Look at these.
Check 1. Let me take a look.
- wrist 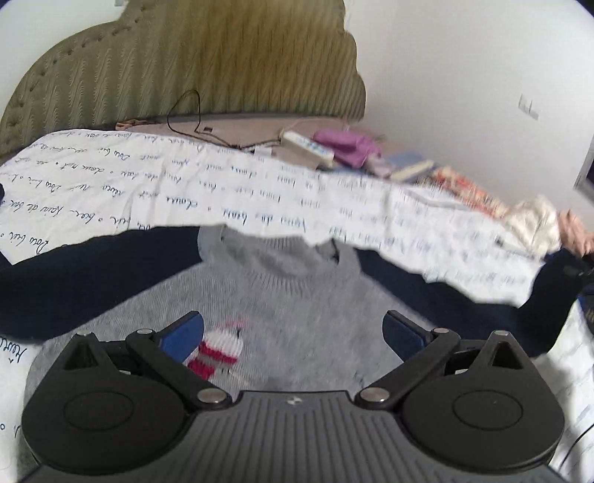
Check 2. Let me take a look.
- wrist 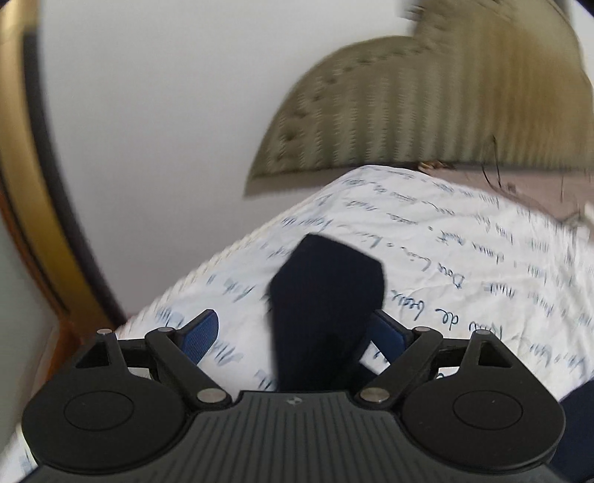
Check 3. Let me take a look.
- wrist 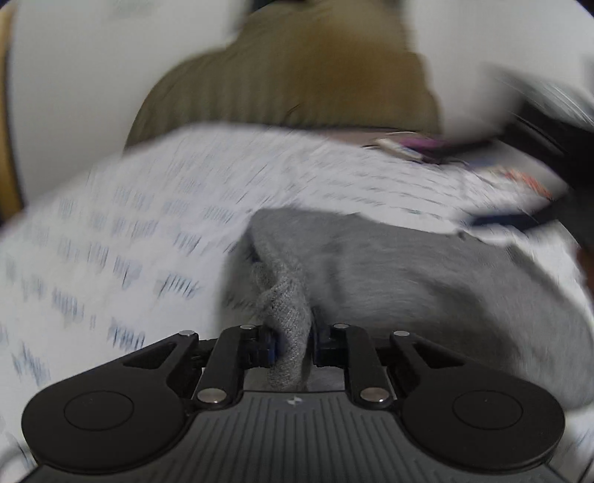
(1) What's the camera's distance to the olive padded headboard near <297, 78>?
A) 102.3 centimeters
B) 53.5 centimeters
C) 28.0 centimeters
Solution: A)
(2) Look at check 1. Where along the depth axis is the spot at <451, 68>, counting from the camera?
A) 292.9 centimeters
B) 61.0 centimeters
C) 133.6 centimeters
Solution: C)
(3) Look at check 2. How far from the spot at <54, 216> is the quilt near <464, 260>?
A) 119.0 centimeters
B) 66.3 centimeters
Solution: B)
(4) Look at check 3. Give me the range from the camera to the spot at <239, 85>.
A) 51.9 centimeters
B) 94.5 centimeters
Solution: B)
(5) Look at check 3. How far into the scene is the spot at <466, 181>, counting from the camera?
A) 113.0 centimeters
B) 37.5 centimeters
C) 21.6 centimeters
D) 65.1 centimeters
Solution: D)
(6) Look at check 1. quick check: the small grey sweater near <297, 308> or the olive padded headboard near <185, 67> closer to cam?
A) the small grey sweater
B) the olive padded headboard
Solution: A)
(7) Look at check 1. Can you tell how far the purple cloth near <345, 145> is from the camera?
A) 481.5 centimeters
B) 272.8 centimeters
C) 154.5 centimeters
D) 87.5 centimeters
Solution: D)
